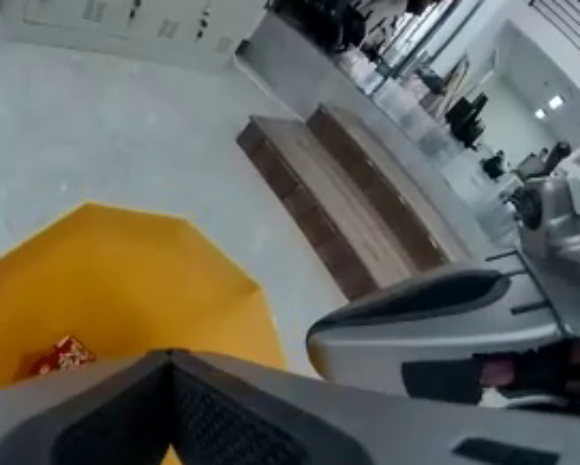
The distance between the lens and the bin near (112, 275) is 29.4 cm.
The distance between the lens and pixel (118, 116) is 71.6 cm.
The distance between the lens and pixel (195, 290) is 30.9 cm.
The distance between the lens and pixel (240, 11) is 110.3 cm.
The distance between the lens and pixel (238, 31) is 118.4 cm.
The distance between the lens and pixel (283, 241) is 89.7 cm.
